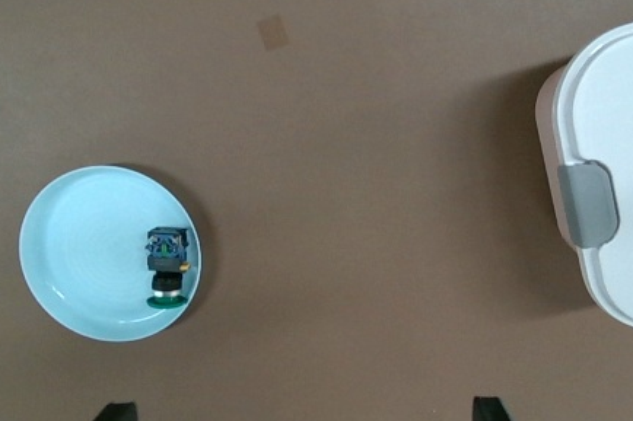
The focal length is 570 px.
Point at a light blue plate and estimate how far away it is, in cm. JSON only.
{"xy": [88, 222], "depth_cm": 57.5}
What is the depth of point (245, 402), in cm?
61.3
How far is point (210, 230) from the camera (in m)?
0.579
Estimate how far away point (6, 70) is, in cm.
55.1
